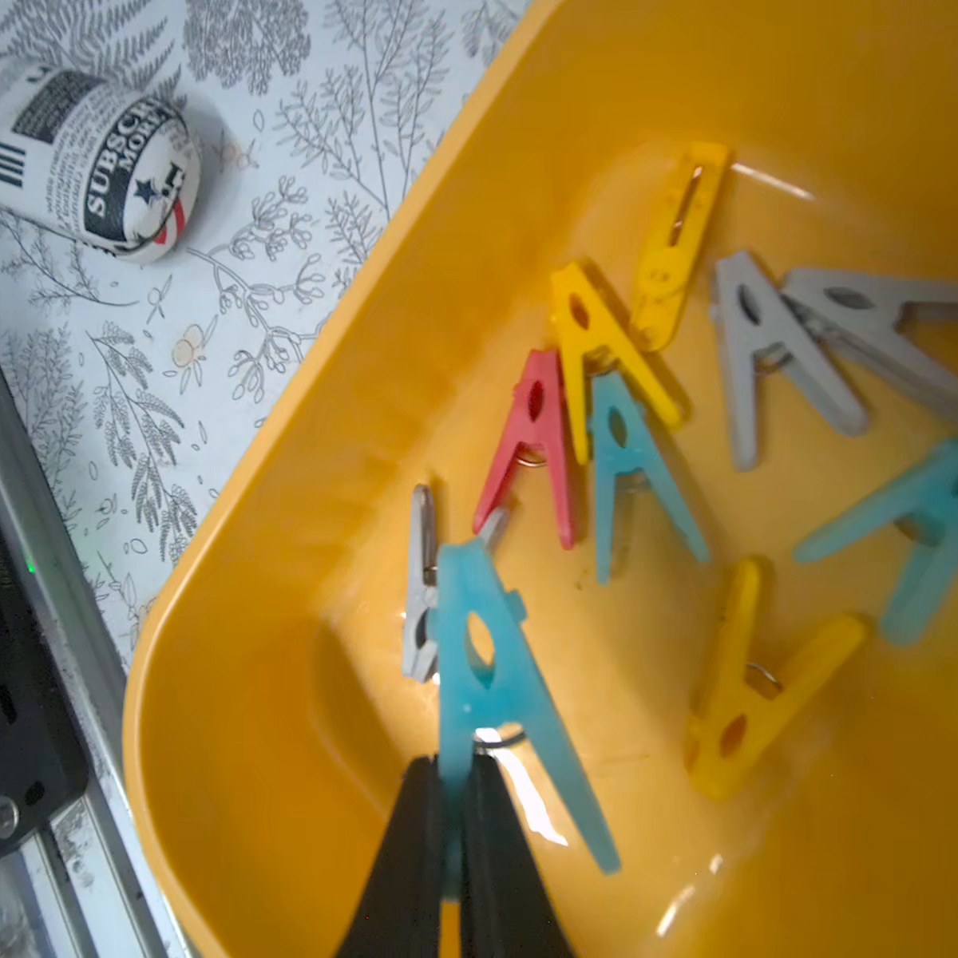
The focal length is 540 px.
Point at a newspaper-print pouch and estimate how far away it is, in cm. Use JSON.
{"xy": [57, 149], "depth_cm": 20.0}
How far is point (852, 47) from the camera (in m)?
0.122
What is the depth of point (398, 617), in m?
0.180
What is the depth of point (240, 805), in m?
0.146
